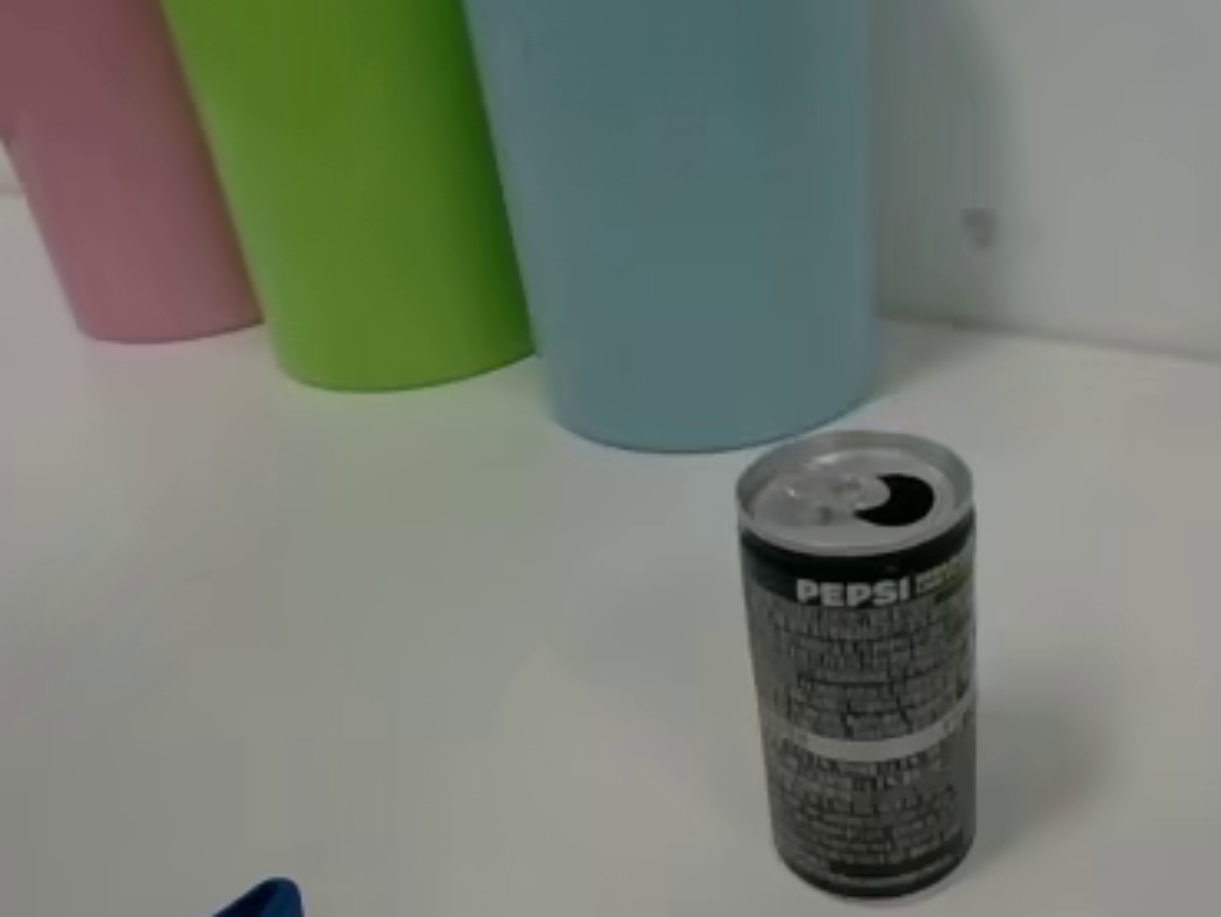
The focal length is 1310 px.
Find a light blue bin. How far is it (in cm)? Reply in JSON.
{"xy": [676, 74], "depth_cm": 45.0}
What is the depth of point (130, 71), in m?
0.606
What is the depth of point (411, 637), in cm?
42.8
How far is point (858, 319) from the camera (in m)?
0.544
